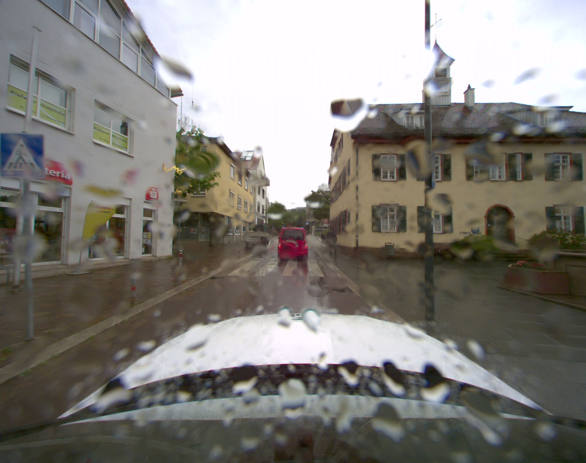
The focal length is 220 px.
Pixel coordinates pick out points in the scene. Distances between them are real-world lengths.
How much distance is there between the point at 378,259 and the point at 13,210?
14514mm

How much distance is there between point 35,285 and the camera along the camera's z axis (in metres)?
6.78

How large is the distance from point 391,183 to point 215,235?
62.7 feet

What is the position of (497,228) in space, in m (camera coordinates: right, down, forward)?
(12.72, -0.08, 13.95)

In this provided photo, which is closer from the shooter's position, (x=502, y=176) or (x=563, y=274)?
(x=563, y=274)

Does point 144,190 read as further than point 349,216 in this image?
No

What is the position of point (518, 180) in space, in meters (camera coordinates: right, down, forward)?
(12.86, -2.88, 12.74)

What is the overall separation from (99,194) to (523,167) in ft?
70.4

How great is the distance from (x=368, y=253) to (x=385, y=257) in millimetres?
987

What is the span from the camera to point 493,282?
6286 millimetres

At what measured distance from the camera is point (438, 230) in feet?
42.5

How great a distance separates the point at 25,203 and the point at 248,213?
1125 inches

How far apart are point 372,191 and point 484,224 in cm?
669

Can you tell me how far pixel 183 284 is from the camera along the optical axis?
22.0 feet

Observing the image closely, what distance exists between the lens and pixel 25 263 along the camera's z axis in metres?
6.71

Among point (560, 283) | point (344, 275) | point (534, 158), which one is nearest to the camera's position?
point (560, 283)

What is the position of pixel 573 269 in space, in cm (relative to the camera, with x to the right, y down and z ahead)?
(619, 86, 491)

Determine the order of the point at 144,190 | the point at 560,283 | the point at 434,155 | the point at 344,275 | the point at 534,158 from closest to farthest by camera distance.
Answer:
1. the point at 434,155
2. the point at 560,283
3. the point at 344,275
4. the point at 144,190
5. the point at 534,158

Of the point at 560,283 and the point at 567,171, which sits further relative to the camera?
the point at 567,171

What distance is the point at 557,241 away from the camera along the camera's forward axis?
11.4 meters

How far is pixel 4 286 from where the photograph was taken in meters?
6.14

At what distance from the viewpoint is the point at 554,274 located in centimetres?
500

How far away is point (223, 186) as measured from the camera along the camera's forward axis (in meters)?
24.0
